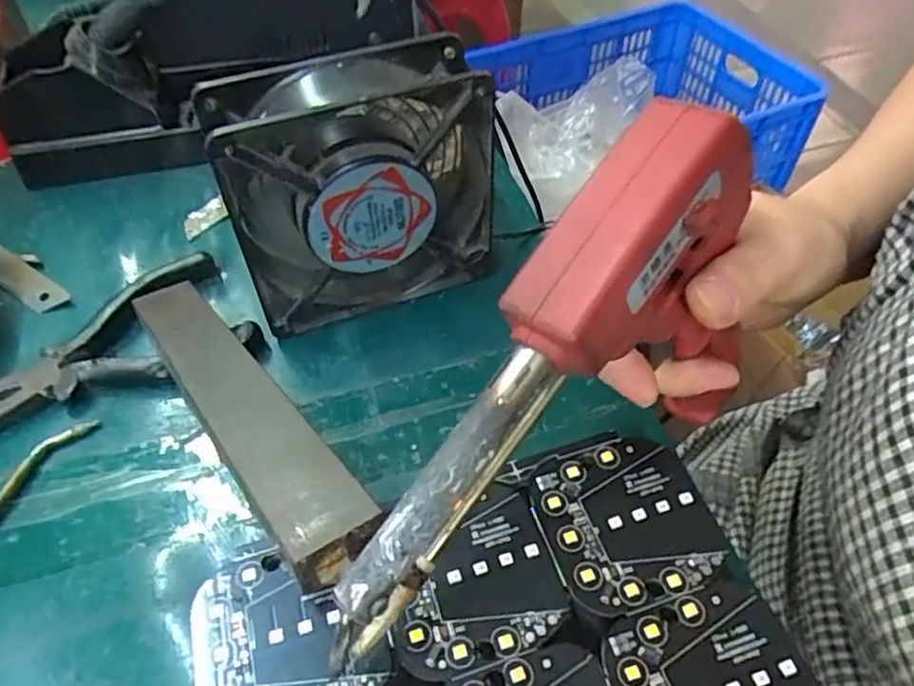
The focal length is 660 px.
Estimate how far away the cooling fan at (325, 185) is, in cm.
31.6
